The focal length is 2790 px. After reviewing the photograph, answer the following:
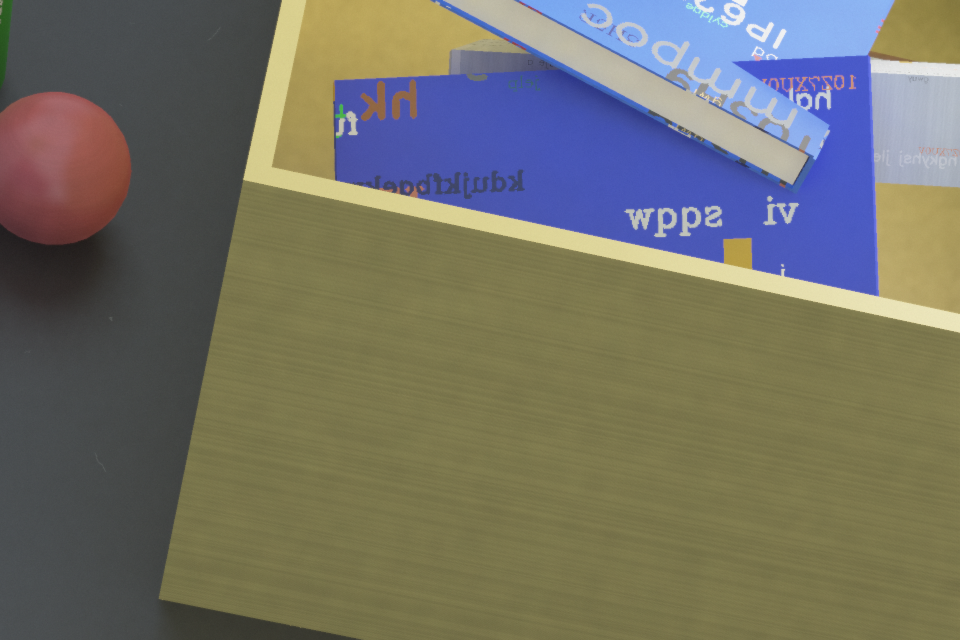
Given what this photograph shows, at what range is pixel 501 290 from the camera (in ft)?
2.686

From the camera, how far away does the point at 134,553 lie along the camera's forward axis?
97.1cm

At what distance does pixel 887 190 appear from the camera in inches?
45.32

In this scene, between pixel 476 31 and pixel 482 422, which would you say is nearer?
pixel 482 422

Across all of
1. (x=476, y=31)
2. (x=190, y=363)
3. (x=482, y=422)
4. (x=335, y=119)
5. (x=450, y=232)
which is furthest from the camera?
(x=476, y=31)

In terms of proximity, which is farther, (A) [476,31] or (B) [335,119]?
(A) [476,31]

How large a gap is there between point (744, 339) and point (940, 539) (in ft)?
0.375

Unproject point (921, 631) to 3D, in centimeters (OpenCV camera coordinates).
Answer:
(14.7, 10.4, 92.9)

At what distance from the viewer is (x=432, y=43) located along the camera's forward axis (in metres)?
1.152

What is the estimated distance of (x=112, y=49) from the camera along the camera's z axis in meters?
1.118

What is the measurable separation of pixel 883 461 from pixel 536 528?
118mm

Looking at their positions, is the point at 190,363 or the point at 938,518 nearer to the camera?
the point at 938,518

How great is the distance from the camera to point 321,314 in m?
0.836

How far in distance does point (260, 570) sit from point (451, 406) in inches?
4.62

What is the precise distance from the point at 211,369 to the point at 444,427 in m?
0.075

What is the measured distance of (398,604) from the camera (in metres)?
0.948

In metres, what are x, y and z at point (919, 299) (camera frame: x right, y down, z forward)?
(0.176, -0.008, 1.116)

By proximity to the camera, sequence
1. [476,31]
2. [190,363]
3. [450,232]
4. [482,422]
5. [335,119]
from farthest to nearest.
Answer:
[476,31] → [190,363] → [335,119] → [482,422] → [450,232]

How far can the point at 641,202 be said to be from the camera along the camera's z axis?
0.910 meters

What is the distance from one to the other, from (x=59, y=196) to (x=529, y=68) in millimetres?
184

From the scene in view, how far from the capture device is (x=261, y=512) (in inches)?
36.06

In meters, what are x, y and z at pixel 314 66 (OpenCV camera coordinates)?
(-0.067, -0.103, 1.130)

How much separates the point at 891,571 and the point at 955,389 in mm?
96
